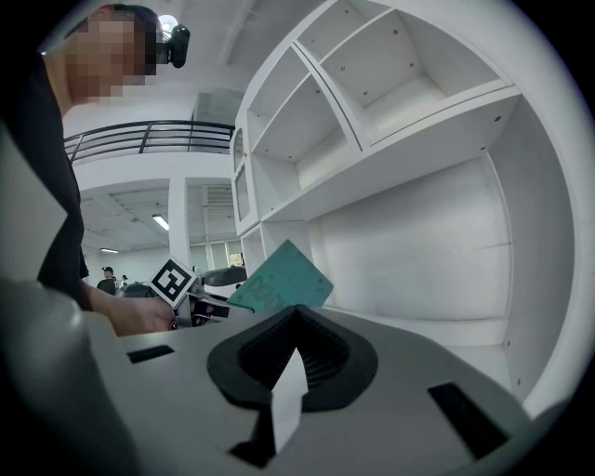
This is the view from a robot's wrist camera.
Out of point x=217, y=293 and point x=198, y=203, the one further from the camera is point x=198, y=203.
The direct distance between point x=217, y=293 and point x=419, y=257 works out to 48.9 inches.
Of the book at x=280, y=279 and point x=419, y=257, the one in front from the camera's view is the book at x=280, y=279.
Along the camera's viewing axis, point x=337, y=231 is 23.6 inches out.
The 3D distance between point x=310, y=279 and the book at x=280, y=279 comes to 2.9 inches.
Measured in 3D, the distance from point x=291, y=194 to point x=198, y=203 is 119.9 inches.
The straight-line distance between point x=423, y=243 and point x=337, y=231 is 13.2 inches.
